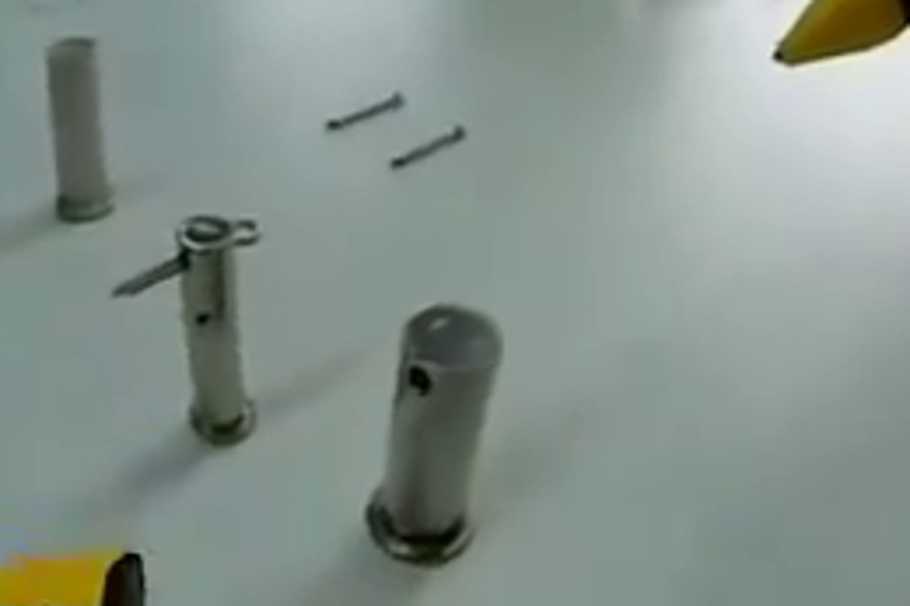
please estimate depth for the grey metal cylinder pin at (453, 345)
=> Roughly 141 mm from the viewpoint.
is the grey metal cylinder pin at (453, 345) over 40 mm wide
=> no
